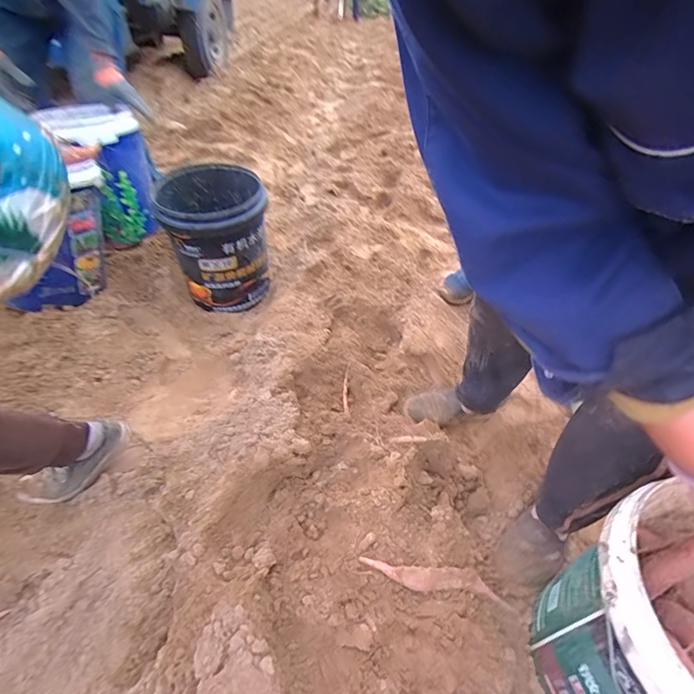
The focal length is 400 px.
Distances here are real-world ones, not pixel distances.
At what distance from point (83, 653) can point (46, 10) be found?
158.3 centimetres

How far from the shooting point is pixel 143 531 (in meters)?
0.760

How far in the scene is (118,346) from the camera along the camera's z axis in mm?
1038

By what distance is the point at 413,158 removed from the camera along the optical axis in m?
1.992

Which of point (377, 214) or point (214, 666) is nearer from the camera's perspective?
point (214, 666)

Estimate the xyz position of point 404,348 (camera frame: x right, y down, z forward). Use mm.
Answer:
(153, 4, 1077)

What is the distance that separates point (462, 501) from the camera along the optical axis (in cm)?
82.5

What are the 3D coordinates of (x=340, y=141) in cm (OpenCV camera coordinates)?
(-3.4, -110.0, 215.4)

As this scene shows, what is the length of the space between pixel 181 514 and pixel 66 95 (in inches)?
71.01

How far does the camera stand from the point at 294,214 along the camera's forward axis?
5.487ft

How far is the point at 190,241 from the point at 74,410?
47.6 cm

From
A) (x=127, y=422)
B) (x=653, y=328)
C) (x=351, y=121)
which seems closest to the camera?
(x=653, y=328)

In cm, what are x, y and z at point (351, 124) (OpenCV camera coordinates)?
(2.4, -127.3, 231.2)

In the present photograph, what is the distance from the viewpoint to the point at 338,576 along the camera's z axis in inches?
25.46

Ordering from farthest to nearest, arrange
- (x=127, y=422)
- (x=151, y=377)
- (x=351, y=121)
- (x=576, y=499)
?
(x=351, y=121) > (x=151, y=377) > (x=127, y=422) > (x=576, y=499)

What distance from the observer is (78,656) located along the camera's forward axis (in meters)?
0.602

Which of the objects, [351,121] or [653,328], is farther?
[351,121]

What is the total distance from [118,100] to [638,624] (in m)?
1.589

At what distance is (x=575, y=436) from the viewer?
68.0cm

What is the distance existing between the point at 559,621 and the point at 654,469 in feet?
0.841

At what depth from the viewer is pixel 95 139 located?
1.068 meters

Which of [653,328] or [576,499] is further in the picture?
[576,499]

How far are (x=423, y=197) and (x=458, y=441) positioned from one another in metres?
1.149
